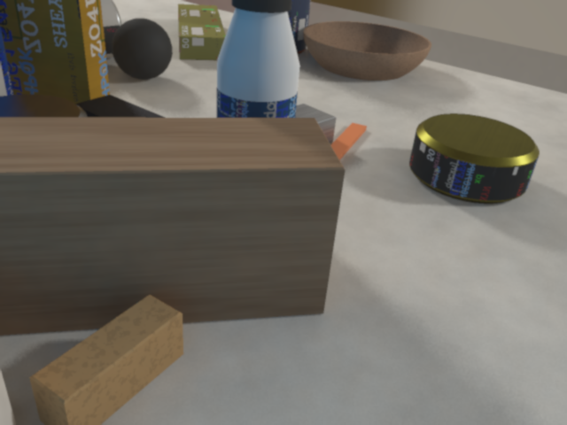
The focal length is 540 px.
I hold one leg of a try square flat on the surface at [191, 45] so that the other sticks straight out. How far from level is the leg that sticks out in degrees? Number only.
0

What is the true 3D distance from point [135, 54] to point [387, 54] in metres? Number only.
0.248

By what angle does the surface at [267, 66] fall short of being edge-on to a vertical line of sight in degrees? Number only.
18

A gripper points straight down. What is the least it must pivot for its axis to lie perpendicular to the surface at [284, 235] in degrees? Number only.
90

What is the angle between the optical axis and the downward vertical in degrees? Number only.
58

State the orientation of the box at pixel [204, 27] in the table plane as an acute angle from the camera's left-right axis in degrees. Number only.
80

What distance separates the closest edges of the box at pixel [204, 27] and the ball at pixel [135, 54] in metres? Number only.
0.046

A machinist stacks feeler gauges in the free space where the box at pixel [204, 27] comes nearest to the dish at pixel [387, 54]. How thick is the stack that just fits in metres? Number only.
0.085

